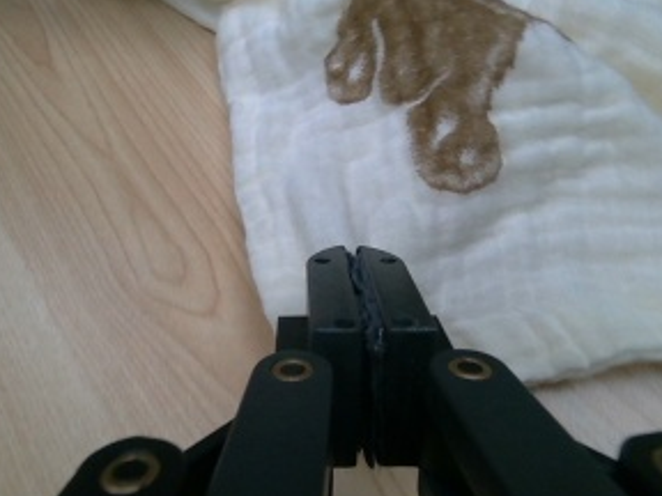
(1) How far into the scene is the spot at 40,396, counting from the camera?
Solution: around 12.3 centimetres
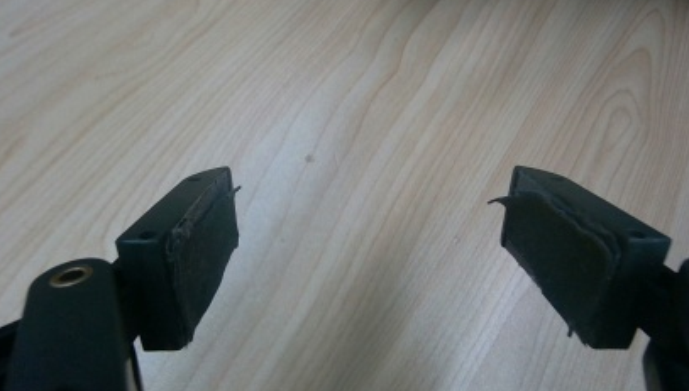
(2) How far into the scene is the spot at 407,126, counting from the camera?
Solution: around 18.0 centimetres
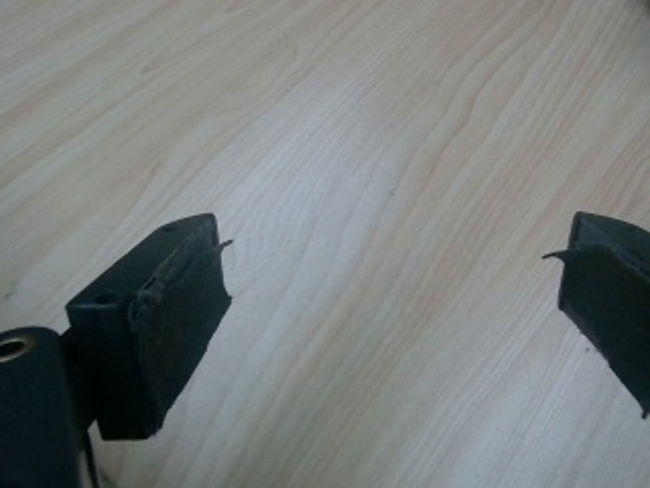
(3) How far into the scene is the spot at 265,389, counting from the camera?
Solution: around 20.9 centimetres
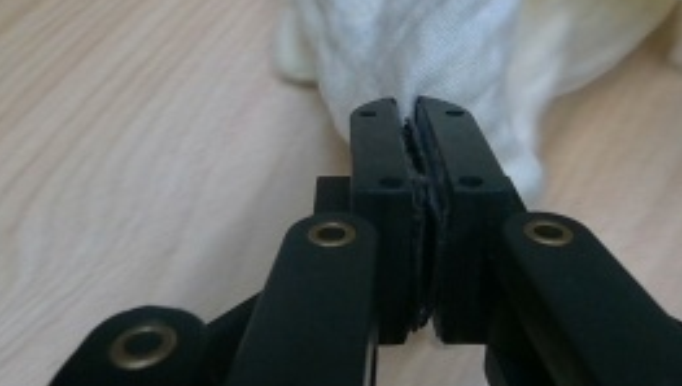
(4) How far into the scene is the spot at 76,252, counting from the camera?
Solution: around 13.9 centimetres
